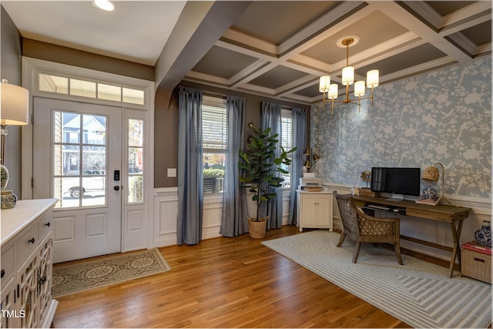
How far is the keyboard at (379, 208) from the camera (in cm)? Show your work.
Edge pixels: (365, 206), (390, 209)
True size ~ 36.6 cm
Apparent size = sqrt((390 - 365)**2 + (209 - 206)**2) = 25 px
Focal length ~ 230 px
Distance from the camera = focal length * true size / apparent size = 230 * 36.6 / 25 = 336.7 cm
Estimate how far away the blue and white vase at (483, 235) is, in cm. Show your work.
Edge pixels: (484, 220), (484, 246)
True size ~ 29.6 cm
Apparent size = 246 - 220 = 26 px
Distance from the camera = focal length * true size / apparent size = 230 * 29.6 / 26 = 261.8 cm
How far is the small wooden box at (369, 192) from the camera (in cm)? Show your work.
Edge pixels: (357, 191), (380, 193)
True size ~ 38.1 cm
Apparent size = sqrt((380 - 357)**2 + (193 - 191)**2) = 23 px
Distance from the camera = focal length * true size / apparent size = 230 * 38.1 / 23 = 381.0 cm
